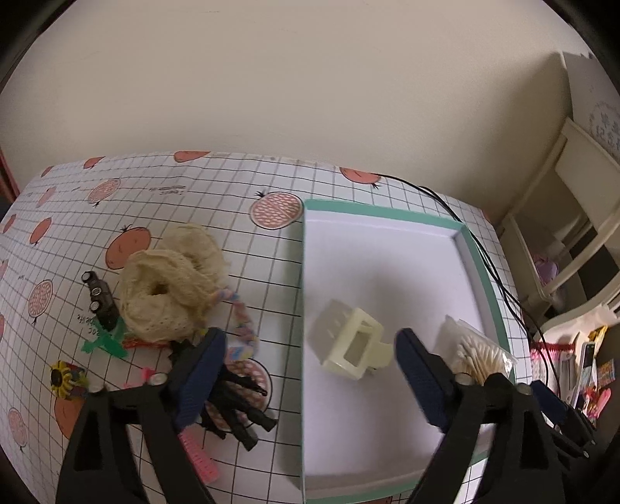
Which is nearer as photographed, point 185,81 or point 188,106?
point 185,81

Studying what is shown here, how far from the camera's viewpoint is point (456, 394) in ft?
0.21

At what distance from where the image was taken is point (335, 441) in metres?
0.16

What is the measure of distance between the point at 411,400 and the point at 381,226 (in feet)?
0.67

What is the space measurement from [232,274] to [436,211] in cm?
31.5

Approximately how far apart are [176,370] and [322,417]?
0.14 m

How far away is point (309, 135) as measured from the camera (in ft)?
1.19

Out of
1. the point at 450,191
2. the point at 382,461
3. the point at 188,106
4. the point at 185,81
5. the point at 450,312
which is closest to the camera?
the point at 382,461

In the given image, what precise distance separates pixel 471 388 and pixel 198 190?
349 mm

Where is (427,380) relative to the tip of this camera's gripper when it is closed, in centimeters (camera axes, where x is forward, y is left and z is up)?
(-5.3, -4.7, -1.0)

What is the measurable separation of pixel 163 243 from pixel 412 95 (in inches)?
15.41

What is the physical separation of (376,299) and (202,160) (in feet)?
1.10

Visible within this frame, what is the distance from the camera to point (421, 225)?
0.29m

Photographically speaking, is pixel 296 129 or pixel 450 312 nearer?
pixel 450 312

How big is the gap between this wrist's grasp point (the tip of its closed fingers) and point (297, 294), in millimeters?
100

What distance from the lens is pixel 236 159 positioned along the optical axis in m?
0.34

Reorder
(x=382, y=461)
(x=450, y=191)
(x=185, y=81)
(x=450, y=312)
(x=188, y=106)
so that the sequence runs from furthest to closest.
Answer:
(x=450, y=191) > (x=188, y=106) > (x=185, y=81) > (x=450, y=312) > (x=382, y=461)

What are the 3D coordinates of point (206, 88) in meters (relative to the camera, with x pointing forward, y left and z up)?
(0.294, 0.173, 0.300)

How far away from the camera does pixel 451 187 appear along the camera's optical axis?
0.39 m

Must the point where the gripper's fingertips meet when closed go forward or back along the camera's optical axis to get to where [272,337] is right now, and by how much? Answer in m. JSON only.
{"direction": "forward", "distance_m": 0.073}

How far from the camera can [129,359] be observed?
166mm

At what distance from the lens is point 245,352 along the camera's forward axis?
19.1 centimetres

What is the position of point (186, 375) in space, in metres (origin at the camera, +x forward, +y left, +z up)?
(0.072, 0.045, -0.040)

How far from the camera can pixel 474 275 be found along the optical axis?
0.26m

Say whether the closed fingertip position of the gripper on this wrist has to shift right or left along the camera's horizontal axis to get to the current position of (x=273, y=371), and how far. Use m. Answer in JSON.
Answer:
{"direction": "left", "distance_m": 0.029}

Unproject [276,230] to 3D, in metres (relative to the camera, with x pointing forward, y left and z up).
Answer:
(0.271, 0.037, 0.041)

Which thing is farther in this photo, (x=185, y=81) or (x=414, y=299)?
(x=185, y=81)
